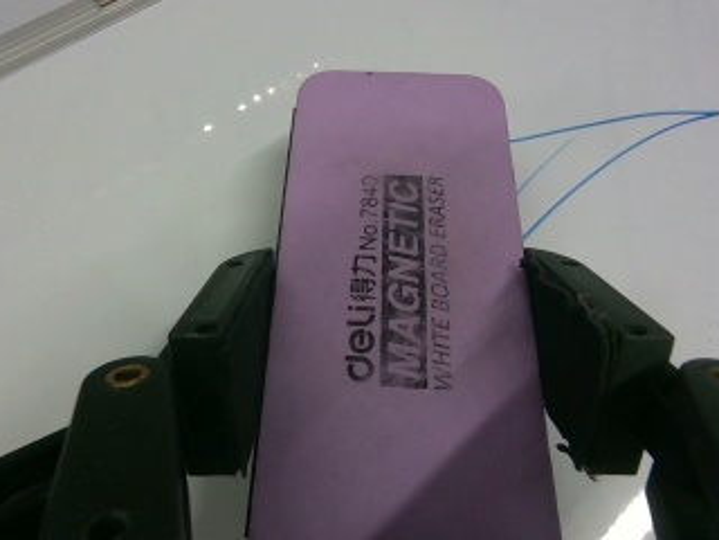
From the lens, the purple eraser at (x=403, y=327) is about 8.5 cm away.
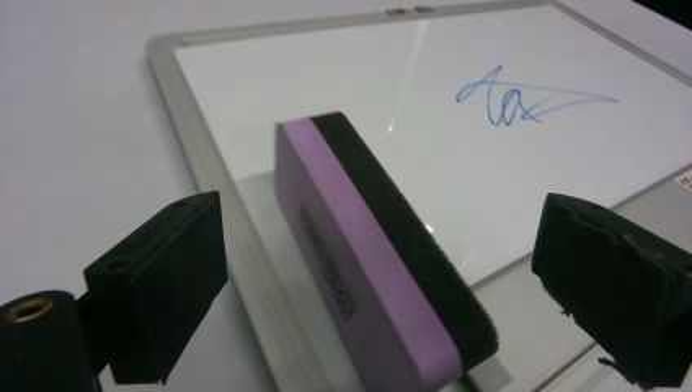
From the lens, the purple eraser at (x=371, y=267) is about 10.5 cm away.
